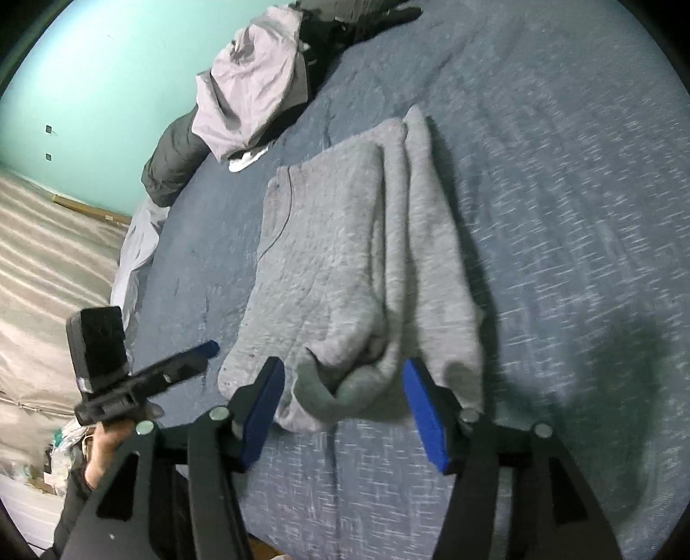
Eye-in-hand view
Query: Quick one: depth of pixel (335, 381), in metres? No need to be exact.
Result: 0.16 metres.
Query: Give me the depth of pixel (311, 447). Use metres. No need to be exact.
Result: 0.22 metres.
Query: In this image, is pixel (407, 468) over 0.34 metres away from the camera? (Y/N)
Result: N.
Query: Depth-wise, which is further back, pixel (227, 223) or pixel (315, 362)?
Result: Pixel (227, 223).
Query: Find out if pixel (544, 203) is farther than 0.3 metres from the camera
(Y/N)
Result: N.
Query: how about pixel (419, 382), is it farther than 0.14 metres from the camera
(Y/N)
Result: N.
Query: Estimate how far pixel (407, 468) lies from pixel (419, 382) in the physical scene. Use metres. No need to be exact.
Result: 0.10 metres.
